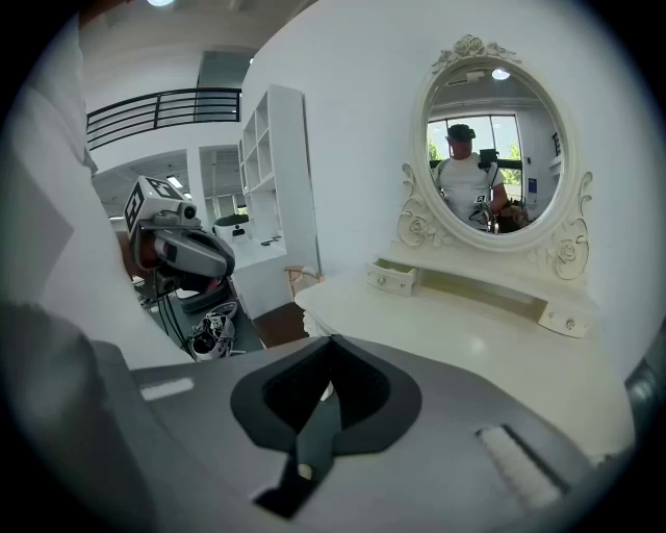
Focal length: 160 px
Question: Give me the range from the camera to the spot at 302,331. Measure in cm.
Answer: 91.2

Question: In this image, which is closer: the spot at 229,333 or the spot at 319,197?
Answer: spot at 319,197

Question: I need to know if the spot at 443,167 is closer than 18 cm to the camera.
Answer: no

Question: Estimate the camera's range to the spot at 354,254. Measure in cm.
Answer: 95.8

